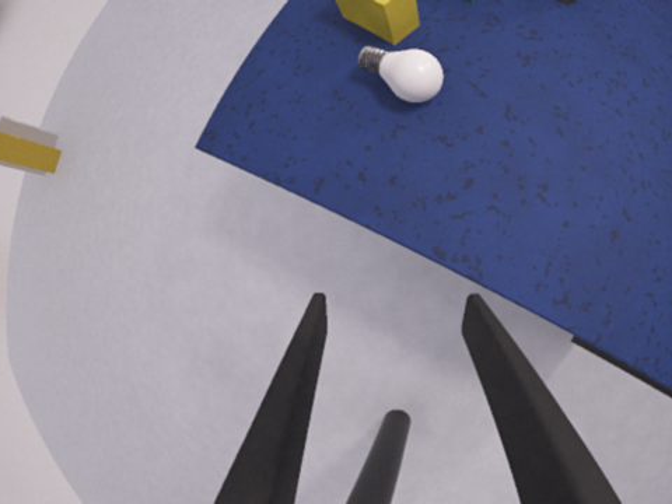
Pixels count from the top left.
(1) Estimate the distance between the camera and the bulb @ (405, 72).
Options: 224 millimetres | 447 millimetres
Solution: 224 millimetres
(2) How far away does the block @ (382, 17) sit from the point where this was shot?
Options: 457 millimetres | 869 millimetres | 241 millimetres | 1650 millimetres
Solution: 241 millimetres
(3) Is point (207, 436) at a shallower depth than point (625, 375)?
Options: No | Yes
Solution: No
